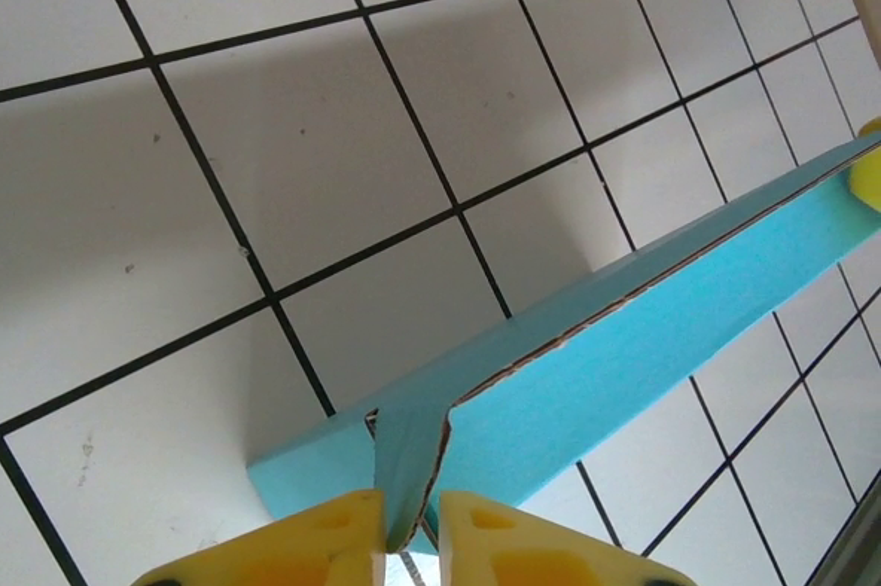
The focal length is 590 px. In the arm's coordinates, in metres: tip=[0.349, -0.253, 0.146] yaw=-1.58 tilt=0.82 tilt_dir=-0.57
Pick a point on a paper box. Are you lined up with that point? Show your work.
Paper box: at (643, 345)
Going straight down, the gripper lands at: (221, 467)
Offset right in the picture ≈ 0.064 m
Offset up in the picture ≈ 0.033 m
Picture right, in the arm's axes = (cos(yaw), sin(yaw)) = (cos(-1.58), sin(-1.58)) = (-0.009, -1.000)
Picture up, in the arm's axes = (-sin(yaw), cos(yaw)) = (1.000, -0.009)
Move = offset right × picture right + offset up × picture up = 0.064 × (-0.009, -1.000) + 0.033 × (1.000, -0.009) = (0.032, -0.064) m
New position = tip + move = (0.349, -0.253) + (0.032, -0.064) = (0.381, -0.317) m
Length of the move = √(0.032² + (-0.064)²) = 0.072 m
Lined up (within 0.02 m)? 0.072 ≥ 0.02, so no
